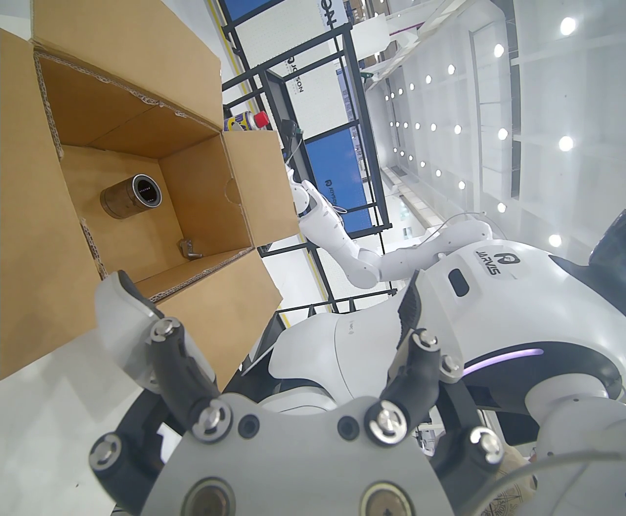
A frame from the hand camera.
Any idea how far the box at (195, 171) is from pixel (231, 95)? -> Best guess: 233 cm.
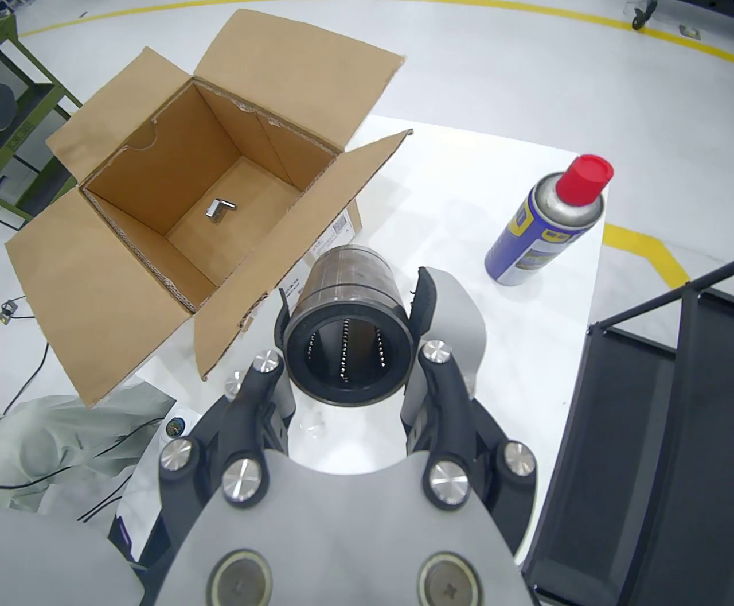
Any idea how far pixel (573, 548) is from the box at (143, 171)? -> Best guess: 129 cm.
